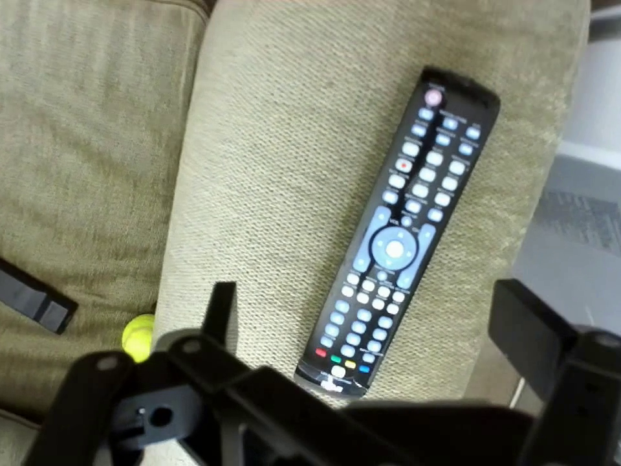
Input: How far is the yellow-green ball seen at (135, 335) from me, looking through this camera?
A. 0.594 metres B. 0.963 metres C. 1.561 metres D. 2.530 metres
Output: A. 0.594 metres
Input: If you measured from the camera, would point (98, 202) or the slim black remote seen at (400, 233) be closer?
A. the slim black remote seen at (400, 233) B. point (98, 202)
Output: A. the slim black remote seen at (400, 233)
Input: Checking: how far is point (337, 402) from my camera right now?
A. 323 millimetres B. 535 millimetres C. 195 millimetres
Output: A. 323 millimetres
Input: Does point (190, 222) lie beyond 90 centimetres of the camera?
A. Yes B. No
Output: B. No
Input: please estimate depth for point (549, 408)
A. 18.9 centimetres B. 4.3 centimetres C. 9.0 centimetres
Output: C. 9.0 centimetres
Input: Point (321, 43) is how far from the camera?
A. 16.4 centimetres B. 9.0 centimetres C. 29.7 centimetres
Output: C. 29.7 centimetres
